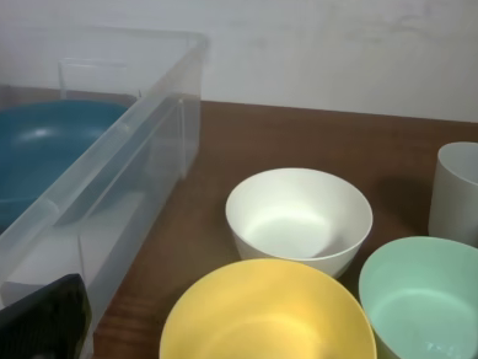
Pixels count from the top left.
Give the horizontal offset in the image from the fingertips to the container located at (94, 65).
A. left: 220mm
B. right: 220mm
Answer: A.
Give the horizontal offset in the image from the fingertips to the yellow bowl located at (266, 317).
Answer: left: 11mm
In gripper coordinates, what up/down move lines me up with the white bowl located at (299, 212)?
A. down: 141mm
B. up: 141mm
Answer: A.
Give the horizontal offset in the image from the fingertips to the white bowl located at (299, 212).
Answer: right: 16mm
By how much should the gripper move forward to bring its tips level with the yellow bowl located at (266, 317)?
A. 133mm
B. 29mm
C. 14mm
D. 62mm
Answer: A.
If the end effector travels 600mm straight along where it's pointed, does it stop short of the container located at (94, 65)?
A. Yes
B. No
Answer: B.
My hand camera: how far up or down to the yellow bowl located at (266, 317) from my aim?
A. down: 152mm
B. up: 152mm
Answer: A.
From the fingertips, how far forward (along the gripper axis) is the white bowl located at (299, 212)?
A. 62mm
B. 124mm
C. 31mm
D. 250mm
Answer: D.
